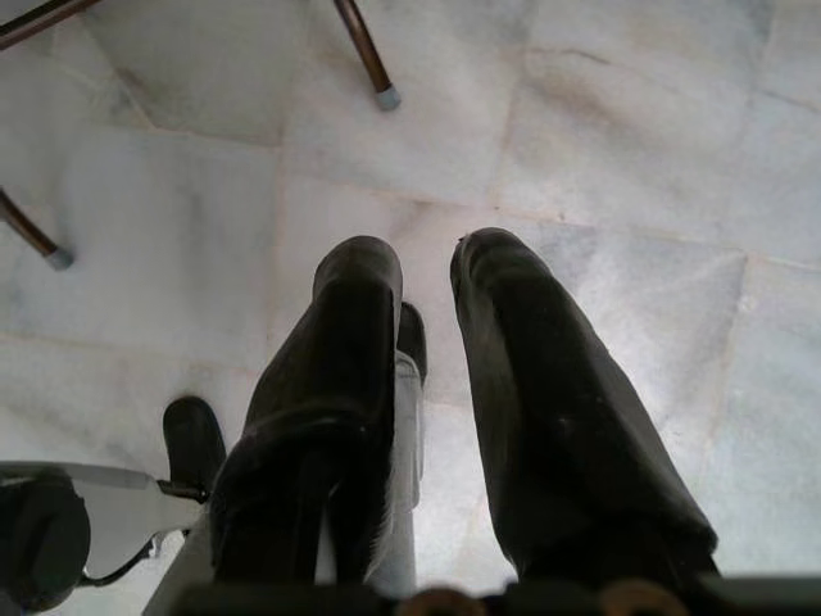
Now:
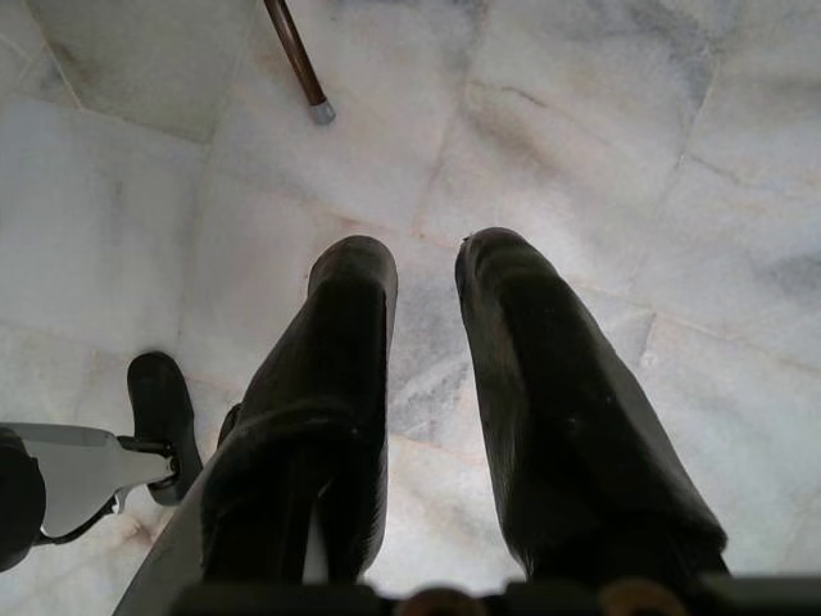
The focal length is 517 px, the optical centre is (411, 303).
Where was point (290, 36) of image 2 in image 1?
[357, 26]
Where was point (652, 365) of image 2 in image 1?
[751, 308]
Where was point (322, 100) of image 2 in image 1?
[388, 86]
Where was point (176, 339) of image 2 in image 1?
[265, 343]
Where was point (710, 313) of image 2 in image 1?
[804, 249]
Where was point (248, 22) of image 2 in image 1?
[304, 22]
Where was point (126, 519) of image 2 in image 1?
hidden
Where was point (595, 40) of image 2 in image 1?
out of view
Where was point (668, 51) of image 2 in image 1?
out of view
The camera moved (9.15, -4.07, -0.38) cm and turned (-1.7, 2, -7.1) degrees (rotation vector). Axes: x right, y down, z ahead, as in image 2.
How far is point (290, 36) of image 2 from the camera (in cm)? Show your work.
Match in image 1: (357, 26)
Lens distortion: small
With the camera's turn undone = (357, 26) rotated by (1.7, -2, 7.1) degrees = (374, -1)
Parallax in x = 374 - 290 = 84 px
Pixels from centre = 374 - 411 = -37 px
Depth = (focal length * move right - pixels from centre * move ahead) / parallax = (517 * 9.15 - (-37) * (-0.38)) / 84 = (4730.55 - 14.06) / 84 = 4716.49 / 84 = 56.1 cm
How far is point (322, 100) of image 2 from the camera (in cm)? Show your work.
Match in image 1: (388, 86)
Lens distortion: small
With the camera's turn undone = (388, 86) rotated by (1.7, -2, 7.1) degrees = (398, 65)
Parallax in x = 398 - 322 = 76 px
Pixels from centre = 398 - 411 = -13 px
Depth = (focal length * move right - pixels from centre * move ahead) / parallax = (517 * 9.15 - (-13) * (-0.38)) / 76 = (4730.55 - 4.94) / 76 = 4725.61 / 76 = 62.2 cm
